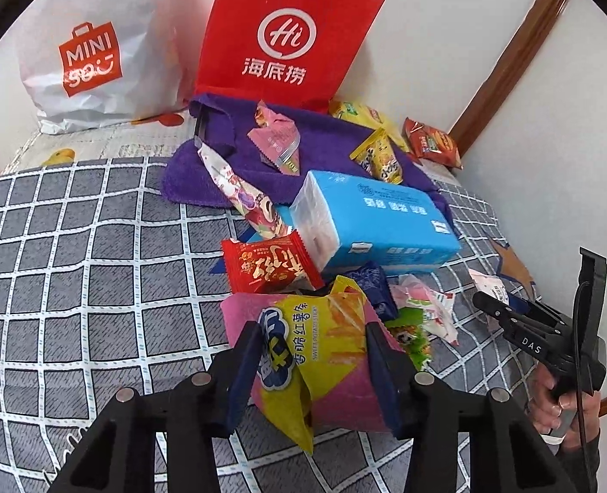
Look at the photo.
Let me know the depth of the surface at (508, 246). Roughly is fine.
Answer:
approximately 18 in
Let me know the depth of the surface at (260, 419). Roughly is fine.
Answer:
approximately 5 in
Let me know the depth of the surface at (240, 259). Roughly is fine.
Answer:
approximately 8 in
